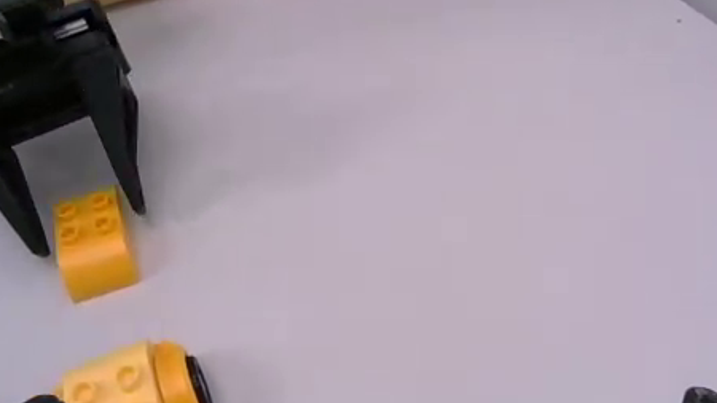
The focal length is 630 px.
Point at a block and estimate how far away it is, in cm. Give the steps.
Pixel: (97, 263)
Edges: (57, 254), (126, 236)
Apparent span = √((126 − 57)² + (254 − 236)²) = 71 px
Physical span ≈ 3.2 cm
Distance from the camera = focal length × physical span ÷ apparent span = 630 × 3.2 ÷ 71 = 28.4 cm
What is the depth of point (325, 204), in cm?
33.2
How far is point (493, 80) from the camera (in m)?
0.396
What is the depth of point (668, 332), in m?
0.277
